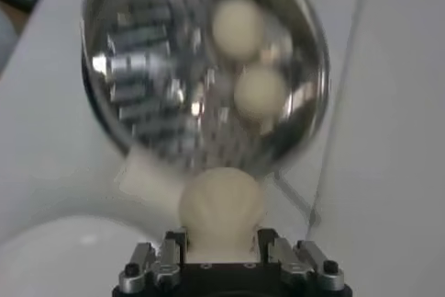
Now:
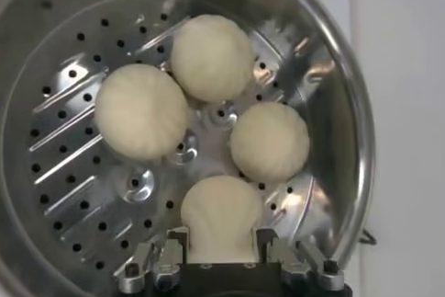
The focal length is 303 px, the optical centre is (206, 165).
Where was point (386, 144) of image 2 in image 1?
[348, 151]
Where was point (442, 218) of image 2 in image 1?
[379, 223]
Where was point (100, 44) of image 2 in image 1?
out of view
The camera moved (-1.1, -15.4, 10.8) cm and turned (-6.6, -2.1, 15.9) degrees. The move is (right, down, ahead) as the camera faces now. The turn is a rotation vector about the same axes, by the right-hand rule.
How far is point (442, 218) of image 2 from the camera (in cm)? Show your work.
In image 1: (379, 223)
Lens distortion: small
Without the rotation = (379, 223) rotated by (6.6, 2.1, -15.9) degrees = (397, 137)
Disparity in y = 137 − 218 = -81 px
Pixels from centre = 137 − 165 = -28 px
Depth = (focal length × move down − pixels from centre × move ahead) / disparity = (303 × (-15.4) − (-28) × 10.8) / (-81) = (-4666.2 − (-302.4)) / (-81) = -4363.8 / (-81) = 53.9 cm
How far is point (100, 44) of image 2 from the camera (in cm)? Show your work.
In image 1: out of view, so can't triangulate
Estimated depth ≈ 26.0 cm
